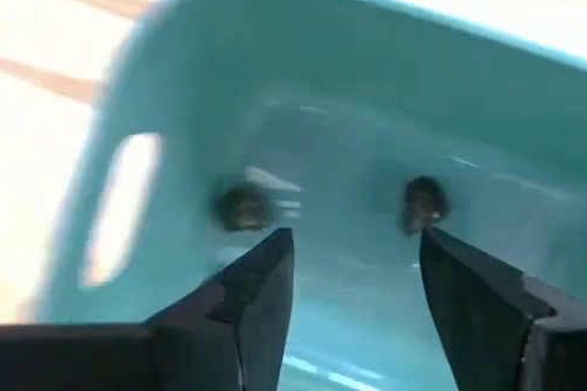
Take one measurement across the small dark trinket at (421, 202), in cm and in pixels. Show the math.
True size ≈ 1.8 cm
Endpoints: (403, 212), (443, 192)
Size in the image = √((443 - 403)² + (212 - 192)²) = 45 px
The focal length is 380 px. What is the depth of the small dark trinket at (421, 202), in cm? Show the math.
Depth = focal length × true size / size in the image = 380 × 1.8 / 45 = 15.2 cm
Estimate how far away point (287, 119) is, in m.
0.17
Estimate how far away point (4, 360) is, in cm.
3.5
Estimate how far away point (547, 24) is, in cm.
16.1
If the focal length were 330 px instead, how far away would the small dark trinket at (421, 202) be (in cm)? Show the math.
Depth = focal length × true size / size in the image = 330 × 1.8 / 45 = 13.2 cm
